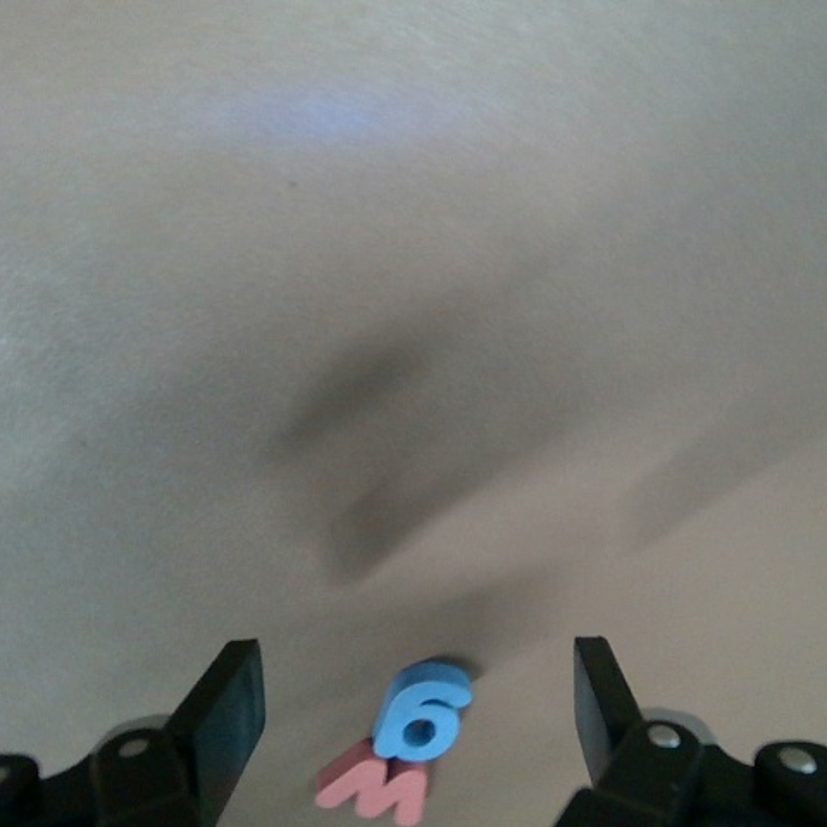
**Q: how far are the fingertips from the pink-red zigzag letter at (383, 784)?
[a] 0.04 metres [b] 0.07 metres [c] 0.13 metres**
[b]

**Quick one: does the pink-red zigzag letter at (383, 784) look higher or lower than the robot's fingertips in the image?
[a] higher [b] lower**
[b]

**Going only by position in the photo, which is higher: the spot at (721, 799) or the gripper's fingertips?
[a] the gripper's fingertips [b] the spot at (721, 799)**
[a]

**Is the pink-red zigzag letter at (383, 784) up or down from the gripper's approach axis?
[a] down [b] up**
[a]

